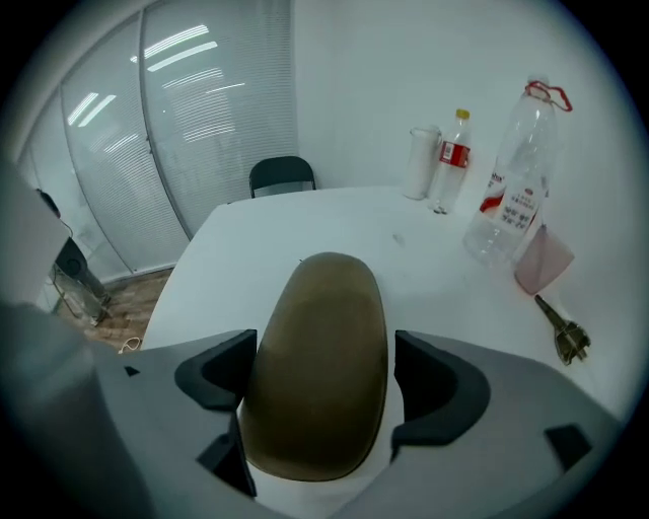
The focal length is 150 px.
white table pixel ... (254,238)
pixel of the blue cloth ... No blue cloth in view
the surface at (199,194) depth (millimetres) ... 995
